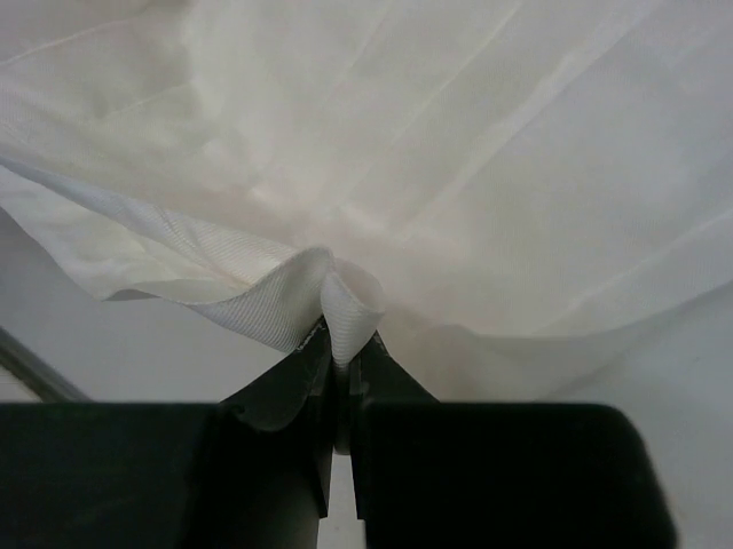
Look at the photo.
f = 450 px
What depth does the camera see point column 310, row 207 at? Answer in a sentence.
It's about 257 millimeters away.
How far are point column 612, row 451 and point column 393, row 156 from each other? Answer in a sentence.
That's roughly 219 millimeters.
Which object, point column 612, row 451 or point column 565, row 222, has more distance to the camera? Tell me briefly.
Farther: point column 565, row 222
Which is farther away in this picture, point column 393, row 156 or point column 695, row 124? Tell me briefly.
Looks like point column 393, row 156.
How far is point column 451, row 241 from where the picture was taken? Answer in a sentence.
The depth is 235 millimeters.
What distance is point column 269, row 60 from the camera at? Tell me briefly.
Maybe 258 millimeters.
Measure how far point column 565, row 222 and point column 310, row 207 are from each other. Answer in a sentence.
It comes to 135 millimeters.
